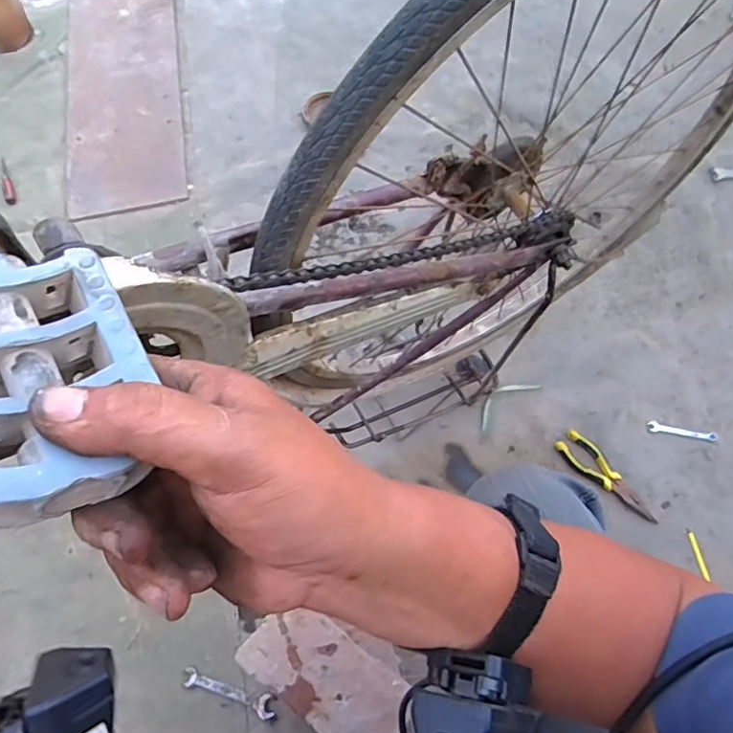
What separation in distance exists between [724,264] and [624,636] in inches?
39.83

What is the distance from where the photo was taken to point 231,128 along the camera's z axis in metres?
1.259

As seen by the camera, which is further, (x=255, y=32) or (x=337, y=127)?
(x=255, y=32)

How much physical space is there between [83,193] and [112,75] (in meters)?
0.315

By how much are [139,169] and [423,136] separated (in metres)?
0.616

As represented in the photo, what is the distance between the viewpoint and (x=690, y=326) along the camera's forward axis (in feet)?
3.280

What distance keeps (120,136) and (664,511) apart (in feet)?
4.278

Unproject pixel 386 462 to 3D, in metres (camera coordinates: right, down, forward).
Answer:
(0.034, 0.168, 0.948)

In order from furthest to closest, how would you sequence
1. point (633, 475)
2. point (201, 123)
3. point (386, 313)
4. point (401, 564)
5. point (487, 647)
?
point (201, 123) > point (633, 475) > point (386, 313) > point (487, 647) > point (401, 564)

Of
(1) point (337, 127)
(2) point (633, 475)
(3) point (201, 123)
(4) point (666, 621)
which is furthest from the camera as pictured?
(3) point (201, 123)

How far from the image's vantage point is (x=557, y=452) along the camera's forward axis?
0.922 meters

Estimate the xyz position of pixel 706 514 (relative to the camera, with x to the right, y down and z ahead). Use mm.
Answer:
(536, 234, 862)

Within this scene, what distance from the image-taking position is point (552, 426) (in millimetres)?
944

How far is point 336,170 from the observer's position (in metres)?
0.385

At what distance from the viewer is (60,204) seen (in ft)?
3.858

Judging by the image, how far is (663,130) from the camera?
1.131 meters

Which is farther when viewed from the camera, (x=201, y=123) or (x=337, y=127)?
(x=201, y=123)

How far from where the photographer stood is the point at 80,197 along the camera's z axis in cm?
118.2

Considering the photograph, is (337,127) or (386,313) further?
(386,313)

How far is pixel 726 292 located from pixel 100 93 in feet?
4.463

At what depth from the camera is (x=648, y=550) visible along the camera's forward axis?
33.33 inches

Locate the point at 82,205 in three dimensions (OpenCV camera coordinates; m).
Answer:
(-0.592, -0.334, 1.174)

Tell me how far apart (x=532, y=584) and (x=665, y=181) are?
0.687 meters
